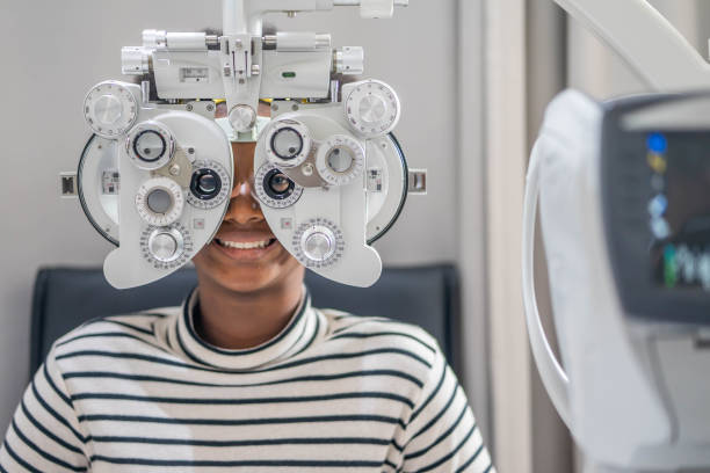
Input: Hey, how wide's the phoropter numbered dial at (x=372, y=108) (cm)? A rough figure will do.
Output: 5 cm
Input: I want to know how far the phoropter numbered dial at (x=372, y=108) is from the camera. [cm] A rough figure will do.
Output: 86 cm
